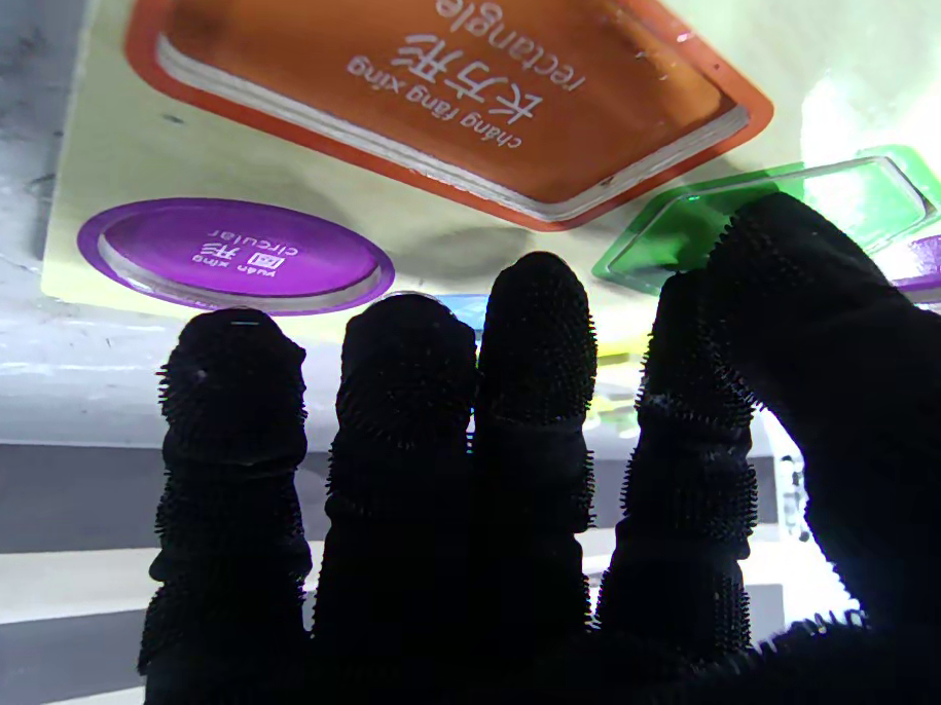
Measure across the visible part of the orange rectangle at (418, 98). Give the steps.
Physical span ≈ 6.4 cm
Opposite edges: (176, 98), (764, 98)
Apparent span = 764 - 176 = 588 px
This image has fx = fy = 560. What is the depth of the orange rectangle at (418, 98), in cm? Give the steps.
Distance = focal length × physical span / apparent span = 560 × 6.4 / 588 = 6.1 cm
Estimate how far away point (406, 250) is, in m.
0.097
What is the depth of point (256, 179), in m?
0.074
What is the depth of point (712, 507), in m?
0.107
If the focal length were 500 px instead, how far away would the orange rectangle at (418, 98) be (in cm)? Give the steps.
Distance = focal length × physical span / apparent span = 500 × 6.4 / 588 = 5.4 cm
